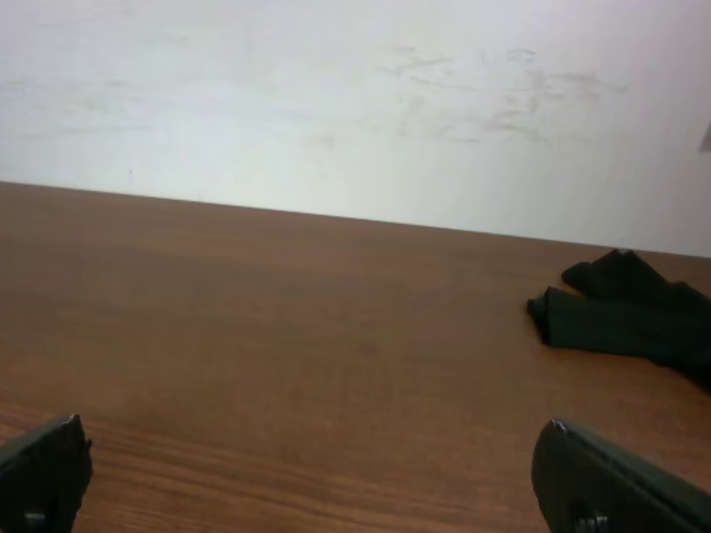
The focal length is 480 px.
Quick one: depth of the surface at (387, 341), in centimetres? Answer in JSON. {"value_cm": 41.4}
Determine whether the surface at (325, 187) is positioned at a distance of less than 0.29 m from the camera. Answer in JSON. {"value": false}
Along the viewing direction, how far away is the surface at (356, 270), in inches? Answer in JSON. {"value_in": 20.3}
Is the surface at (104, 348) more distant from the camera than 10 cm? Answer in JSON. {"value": true}
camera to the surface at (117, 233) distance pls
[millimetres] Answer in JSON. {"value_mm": 537}
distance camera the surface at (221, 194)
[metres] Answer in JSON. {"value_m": 0.635}
